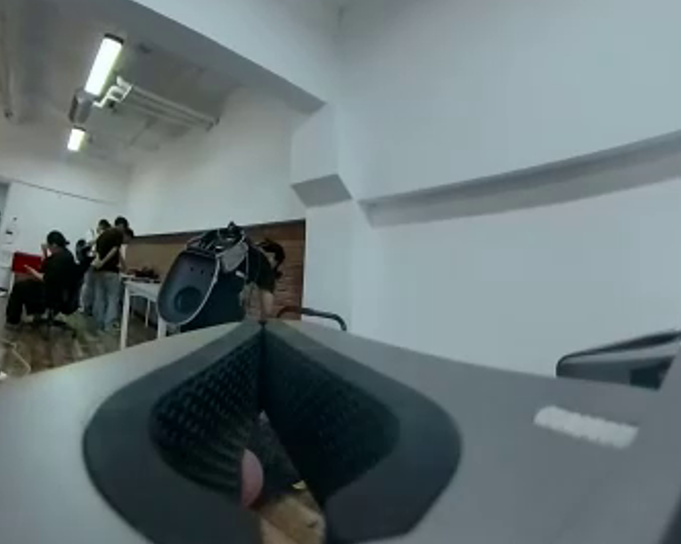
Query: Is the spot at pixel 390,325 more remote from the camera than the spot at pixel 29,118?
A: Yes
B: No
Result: B
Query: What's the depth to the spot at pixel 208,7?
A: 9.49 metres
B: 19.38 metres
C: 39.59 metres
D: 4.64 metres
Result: D
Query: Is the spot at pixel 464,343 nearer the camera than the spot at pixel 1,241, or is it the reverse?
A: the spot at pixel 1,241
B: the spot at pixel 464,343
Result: B
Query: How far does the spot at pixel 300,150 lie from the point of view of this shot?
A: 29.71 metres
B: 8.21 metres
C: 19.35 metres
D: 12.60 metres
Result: B
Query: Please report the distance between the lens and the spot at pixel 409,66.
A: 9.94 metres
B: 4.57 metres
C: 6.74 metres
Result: C
